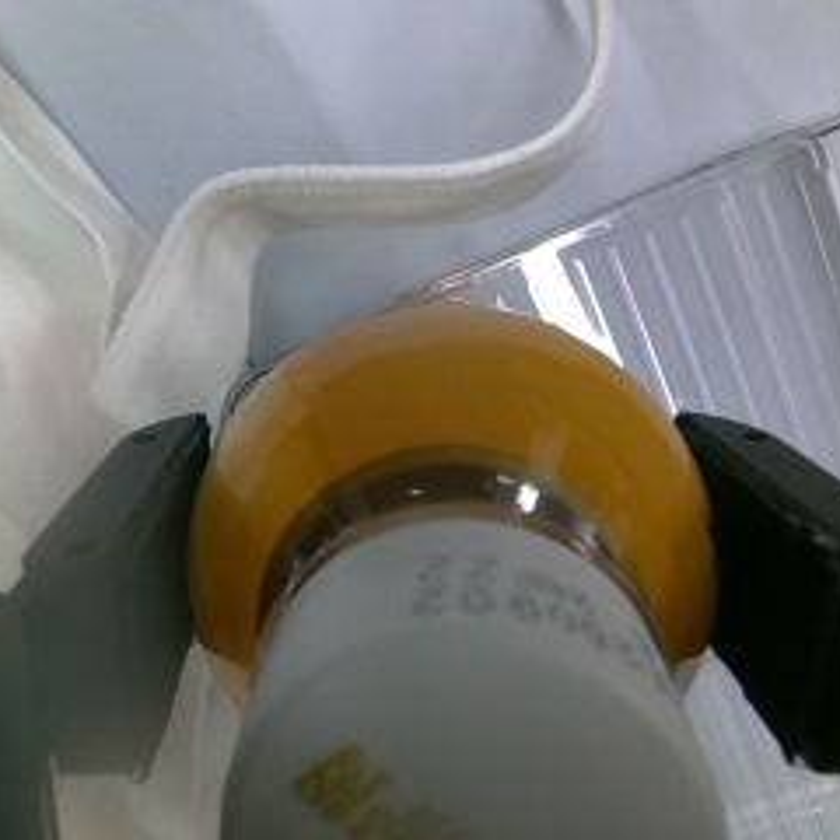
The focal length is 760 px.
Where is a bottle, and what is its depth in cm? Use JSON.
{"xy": [456, 579], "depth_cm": 6.0}
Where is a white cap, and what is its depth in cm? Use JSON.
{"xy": [467, 712], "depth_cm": 5.2}
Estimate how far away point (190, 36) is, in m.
0.197
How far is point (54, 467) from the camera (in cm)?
14.5
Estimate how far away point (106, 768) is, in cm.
7.4
